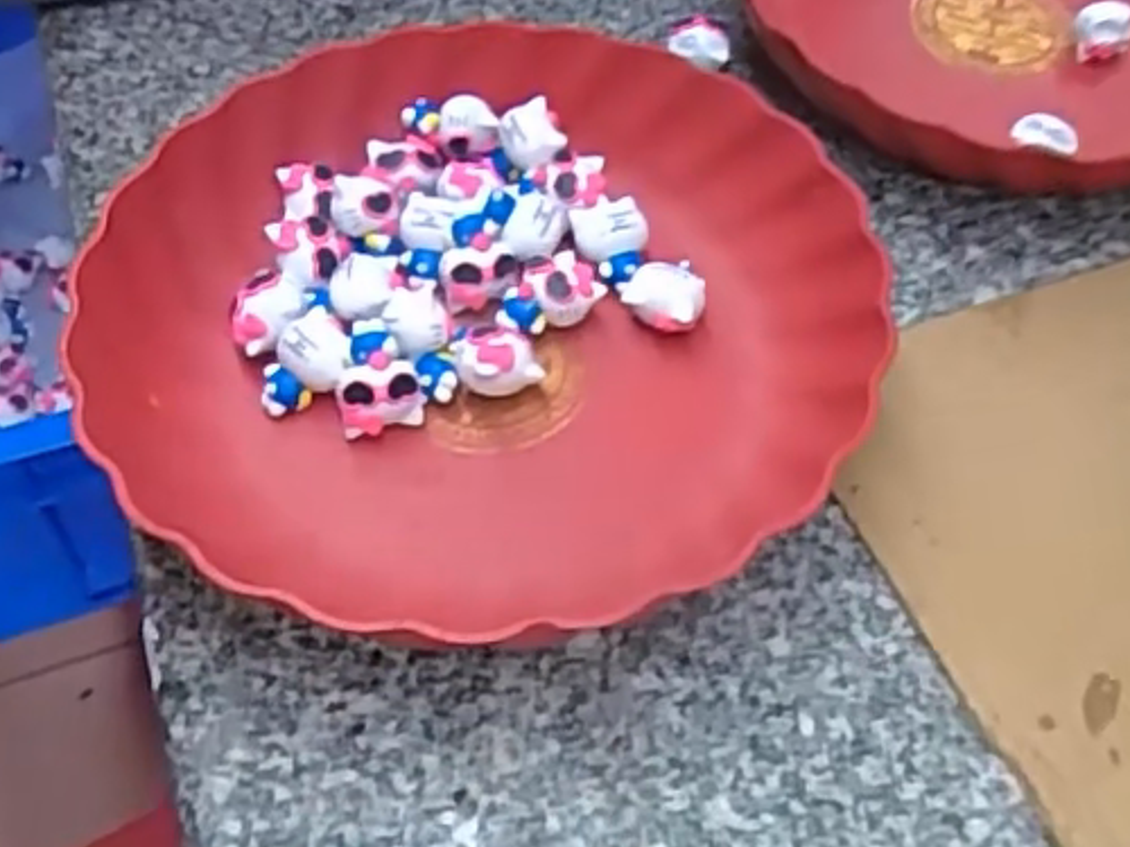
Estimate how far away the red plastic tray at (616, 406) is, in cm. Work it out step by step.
Edges: (62, 333), (893, 333)
Actual size ≈ 26.7 cm
Size in the image = 893 - 62 = 831 px
Focal length ≈ 1280 px
Distance from the camera = focal length * actual size / size in the image = 1280 * 26.7 / 831 = 41.1 cm
